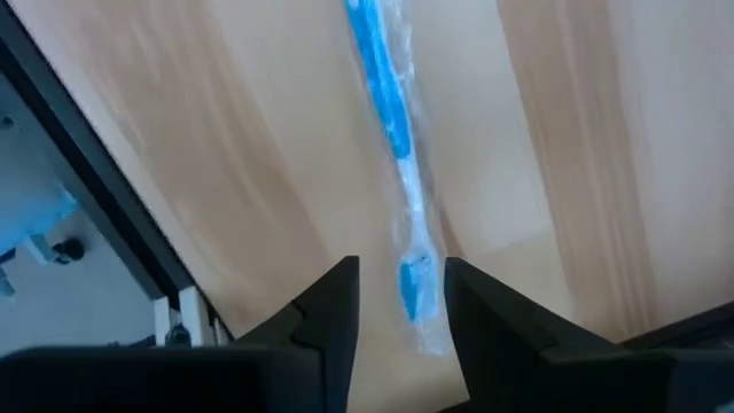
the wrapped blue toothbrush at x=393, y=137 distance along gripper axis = 4 cm
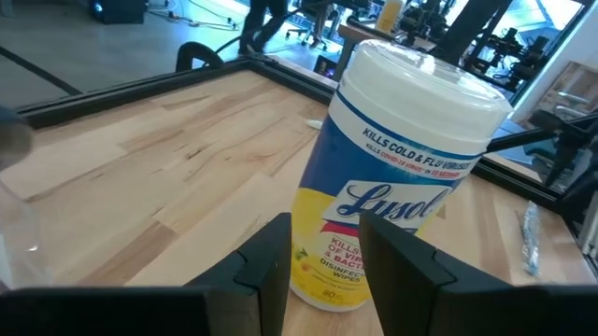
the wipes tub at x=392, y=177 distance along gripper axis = 8 cm
